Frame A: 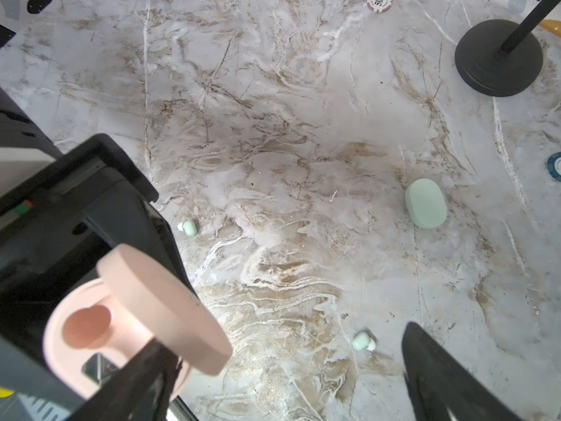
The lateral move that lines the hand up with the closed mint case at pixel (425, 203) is seventeen centimetres right.
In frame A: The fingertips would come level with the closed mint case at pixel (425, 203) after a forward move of twenty-one centimetres.
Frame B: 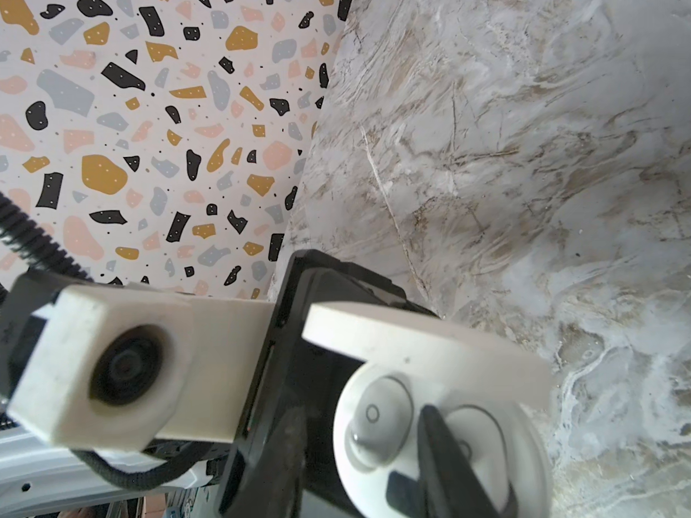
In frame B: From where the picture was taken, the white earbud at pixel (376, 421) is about ten centimetres away.
